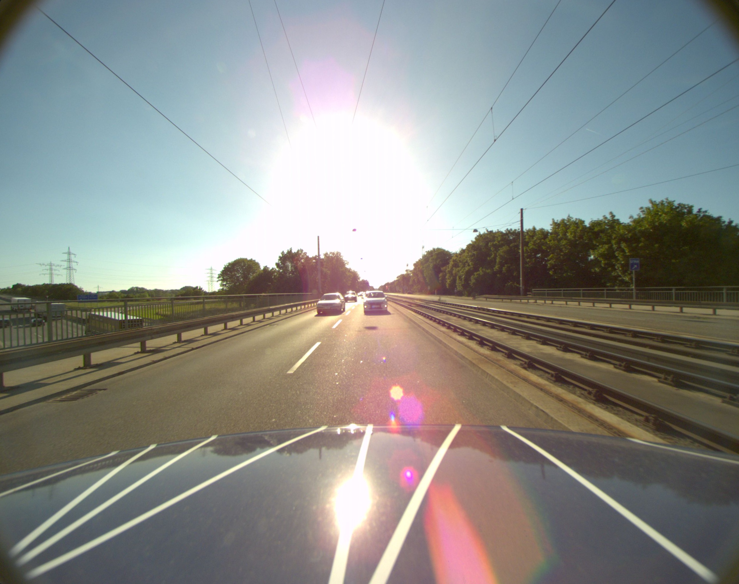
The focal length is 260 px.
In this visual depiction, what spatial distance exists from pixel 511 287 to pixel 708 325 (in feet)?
90.7

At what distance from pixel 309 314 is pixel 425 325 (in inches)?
417

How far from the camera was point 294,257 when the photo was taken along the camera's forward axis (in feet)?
172

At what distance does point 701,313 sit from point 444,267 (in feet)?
213

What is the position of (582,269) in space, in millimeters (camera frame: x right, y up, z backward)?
(22174, 2690, -27251)

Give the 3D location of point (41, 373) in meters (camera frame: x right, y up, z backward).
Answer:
(-5.71, -1.35, -4.50)

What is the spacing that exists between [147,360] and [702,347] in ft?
43.3

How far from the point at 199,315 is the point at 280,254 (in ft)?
132

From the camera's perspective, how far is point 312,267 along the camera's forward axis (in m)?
54.6

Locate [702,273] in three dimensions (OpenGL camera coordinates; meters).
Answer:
(22.79, 1.44, -17.82)

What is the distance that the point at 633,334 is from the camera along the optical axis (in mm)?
7575

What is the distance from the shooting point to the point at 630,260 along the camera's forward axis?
19.4 metres

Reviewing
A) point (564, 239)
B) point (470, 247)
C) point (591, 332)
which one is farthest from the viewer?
point (470, 247)

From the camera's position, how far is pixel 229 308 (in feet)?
56.8

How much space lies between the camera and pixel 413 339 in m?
8.61

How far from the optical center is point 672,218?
2249cm

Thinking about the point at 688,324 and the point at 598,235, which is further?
the point at 598,235

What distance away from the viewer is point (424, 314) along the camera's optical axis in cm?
1613

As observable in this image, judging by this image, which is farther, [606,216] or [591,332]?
[606,216]

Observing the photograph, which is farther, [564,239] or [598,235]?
[564,239]

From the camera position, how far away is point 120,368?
5.93m

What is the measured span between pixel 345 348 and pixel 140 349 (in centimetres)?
541

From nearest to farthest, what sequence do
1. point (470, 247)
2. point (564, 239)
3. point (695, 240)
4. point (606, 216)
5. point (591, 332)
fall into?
point (591, 332) < point (695, 240) < point (606, 216) < point (564, 239) < point (470, 247)
